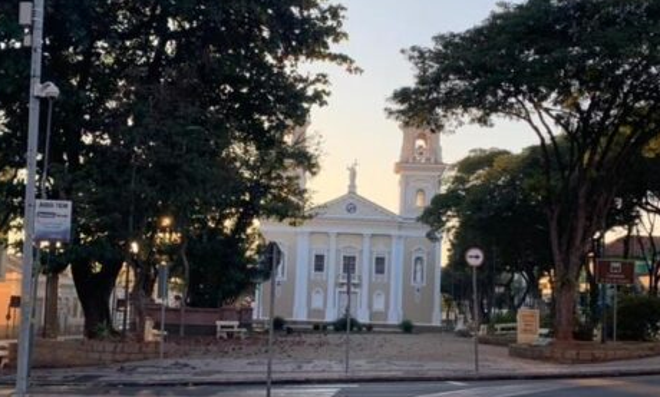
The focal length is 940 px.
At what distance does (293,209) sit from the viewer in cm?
4449

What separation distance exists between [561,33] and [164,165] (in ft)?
42.2

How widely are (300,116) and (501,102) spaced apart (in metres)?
6.61

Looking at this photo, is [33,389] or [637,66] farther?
[637,66]

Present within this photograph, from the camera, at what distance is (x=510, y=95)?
30.2 meters

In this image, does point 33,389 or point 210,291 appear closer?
point 33,389

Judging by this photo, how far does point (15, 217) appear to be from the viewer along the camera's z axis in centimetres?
3171

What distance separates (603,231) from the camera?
42.8 m

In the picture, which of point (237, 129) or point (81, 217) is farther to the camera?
point (237, 129)

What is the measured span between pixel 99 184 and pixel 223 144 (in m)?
3.80

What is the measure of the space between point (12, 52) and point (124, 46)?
4.01 m

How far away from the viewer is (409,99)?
3225 centimetres

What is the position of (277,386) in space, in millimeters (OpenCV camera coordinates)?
(-1221, 4387, 21831)

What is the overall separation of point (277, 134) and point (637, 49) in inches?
492

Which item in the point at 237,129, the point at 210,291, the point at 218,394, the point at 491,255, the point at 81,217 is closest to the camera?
the point at 218,394

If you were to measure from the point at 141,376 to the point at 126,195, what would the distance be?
5434mm

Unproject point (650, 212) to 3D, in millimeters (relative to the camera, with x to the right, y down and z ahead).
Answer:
(16127, 719, 46781)

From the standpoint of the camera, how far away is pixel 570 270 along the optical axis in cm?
3145

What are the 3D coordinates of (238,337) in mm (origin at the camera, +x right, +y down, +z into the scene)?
(-4008, 6133, 41331)

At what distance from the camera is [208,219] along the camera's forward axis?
42083 mm

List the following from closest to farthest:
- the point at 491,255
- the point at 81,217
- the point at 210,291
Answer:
the point at 81,217
the point at 210,291
the point at 491,255

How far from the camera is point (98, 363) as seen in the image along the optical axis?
27.4m

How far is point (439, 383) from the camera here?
2235 cm
